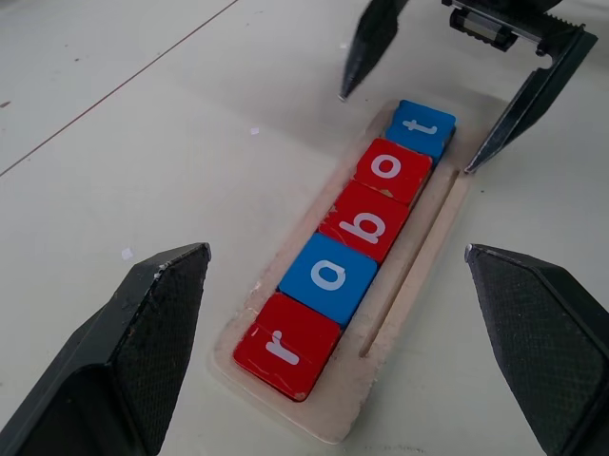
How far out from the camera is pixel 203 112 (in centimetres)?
21.1

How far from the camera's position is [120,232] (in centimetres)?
17.6

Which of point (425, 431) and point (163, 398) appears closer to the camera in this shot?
point (163, 398)

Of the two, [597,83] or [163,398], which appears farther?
[597,83]

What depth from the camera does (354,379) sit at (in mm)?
139

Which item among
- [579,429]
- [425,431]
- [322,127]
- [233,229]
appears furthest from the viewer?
[322,127]

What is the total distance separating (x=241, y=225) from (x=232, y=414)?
81 millimetres

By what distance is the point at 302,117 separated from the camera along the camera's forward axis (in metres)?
0.209

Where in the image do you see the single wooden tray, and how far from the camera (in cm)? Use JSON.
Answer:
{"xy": [419, 249], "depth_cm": 16.5}

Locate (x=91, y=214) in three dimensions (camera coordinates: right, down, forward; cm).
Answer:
(-10.2, -0.7, 18.0)

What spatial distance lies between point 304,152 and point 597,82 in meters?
0.177

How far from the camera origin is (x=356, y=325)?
0.488 feet

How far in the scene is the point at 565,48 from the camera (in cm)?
16.1

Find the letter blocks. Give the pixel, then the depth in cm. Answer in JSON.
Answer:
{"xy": [366, 223], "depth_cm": 16.8}

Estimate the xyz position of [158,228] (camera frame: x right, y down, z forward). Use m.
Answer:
(-0.069, 0.000, 0.177)

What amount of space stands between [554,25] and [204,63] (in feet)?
0.614

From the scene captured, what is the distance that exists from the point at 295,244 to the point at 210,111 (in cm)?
9.8

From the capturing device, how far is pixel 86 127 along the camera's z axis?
8.18 inches

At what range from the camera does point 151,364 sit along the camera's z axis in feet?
0.223
